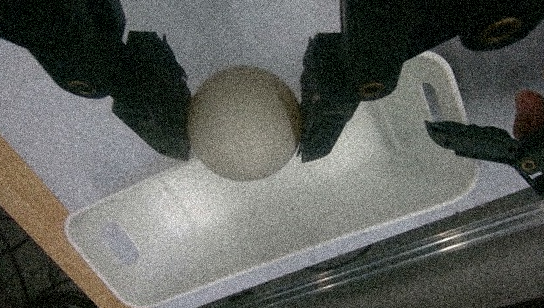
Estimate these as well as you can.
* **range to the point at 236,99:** 8.5 centimeters
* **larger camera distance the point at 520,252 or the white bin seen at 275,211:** The point at 520,252
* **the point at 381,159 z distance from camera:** 26.0 centimeters
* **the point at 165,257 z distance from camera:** 27.7 centimeters
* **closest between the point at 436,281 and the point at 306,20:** The point at 306,20
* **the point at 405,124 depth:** 24.2 centimeters
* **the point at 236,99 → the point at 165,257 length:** 24.3 centimeters
